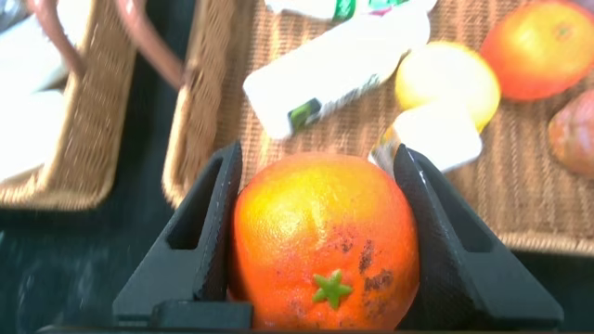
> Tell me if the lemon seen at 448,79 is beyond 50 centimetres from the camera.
nope
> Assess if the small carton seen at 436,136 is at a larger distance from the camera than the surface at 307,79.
nope
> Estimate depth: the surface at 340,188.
Approximately 9.1 centimetres.
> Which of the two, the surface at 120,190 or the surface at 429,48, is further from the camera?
the surface at 120,190
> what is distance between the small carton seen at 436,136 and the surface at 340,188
Close to 11.2 centimetres.
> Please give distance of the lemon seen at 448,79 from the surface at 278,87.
12.0 centimetres
